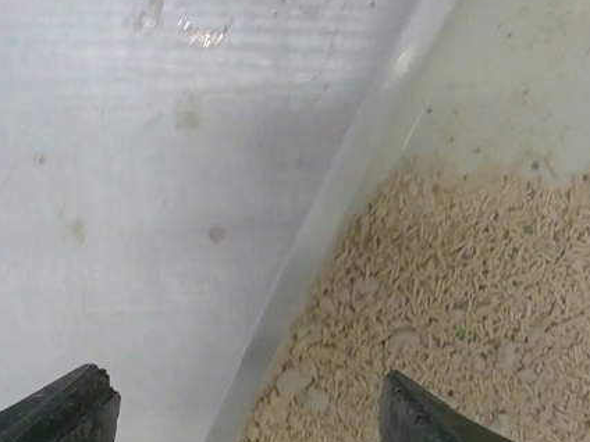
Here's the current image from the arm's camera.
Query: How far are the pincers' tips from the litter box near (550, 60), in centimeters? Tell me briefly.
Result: Distance from the fingertips to the litter box: 16.6 centimetres.
